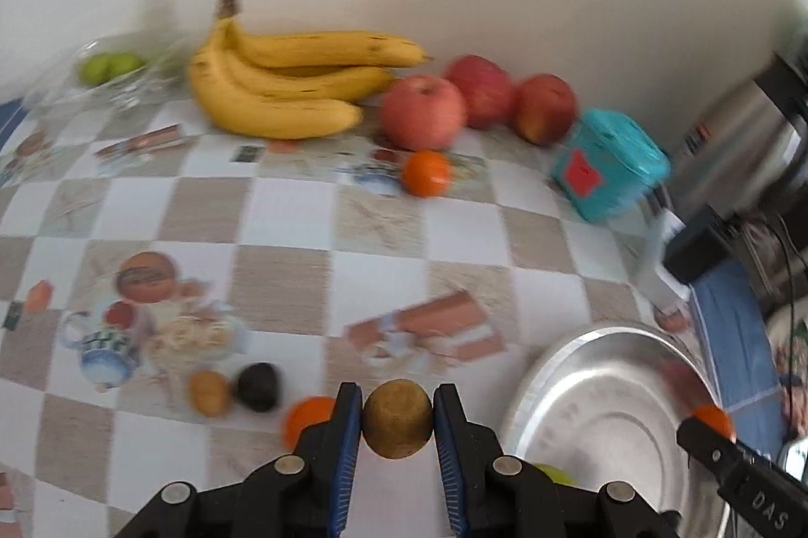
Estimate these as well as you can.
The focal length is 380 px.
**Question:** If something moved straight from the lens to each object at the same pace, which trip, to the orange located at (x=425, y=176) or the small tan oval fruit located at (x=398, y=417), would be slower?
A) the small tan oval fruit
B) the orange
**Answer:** B

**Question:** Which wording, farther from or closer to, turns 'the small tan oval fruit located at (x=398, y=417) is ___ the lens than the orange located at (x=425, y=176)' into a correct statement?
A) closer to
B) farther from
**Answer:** A

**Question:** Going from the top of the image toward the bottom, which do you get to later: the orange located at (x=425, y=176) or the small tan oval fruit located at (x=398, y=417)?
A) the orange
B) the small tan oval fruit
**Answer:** B

